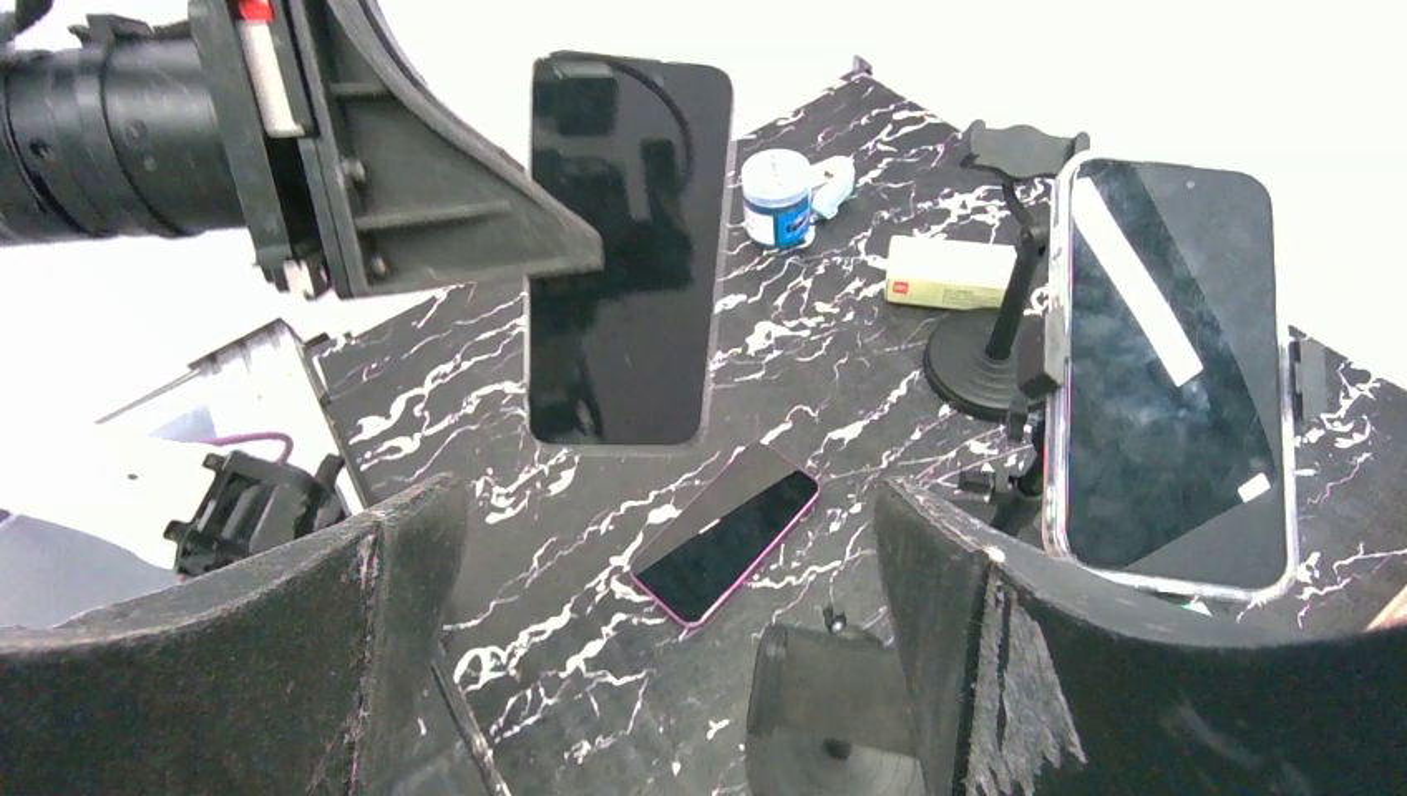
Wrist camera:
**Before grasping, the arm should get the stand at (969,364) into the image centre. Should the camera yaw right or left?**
right

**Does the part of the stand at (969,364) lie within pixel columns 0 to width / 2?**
no

